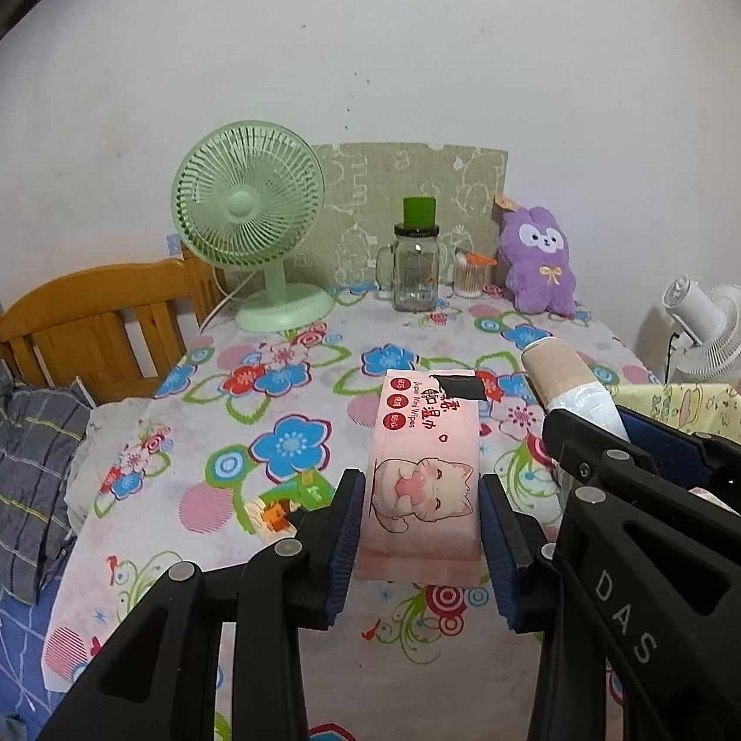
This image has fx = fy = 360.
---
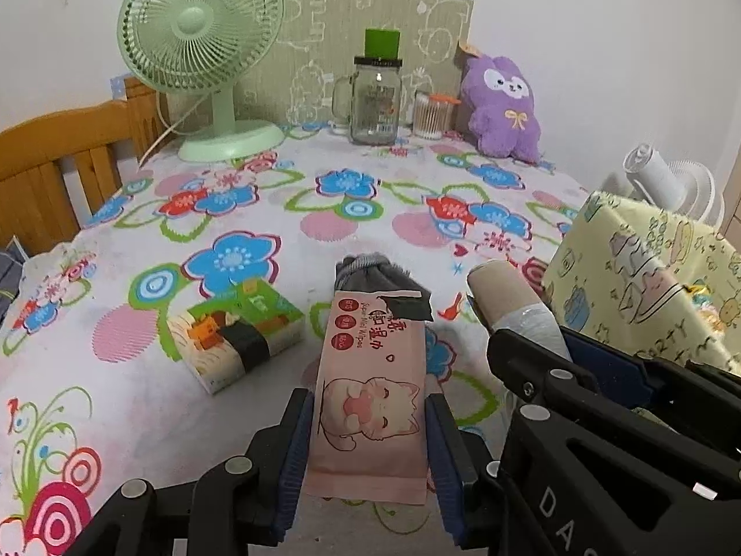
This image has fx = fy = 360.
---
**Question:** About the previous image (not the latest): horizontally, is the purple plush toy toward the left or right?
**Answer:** right

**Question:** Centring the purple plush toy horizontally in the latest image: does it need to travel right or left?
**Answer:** left

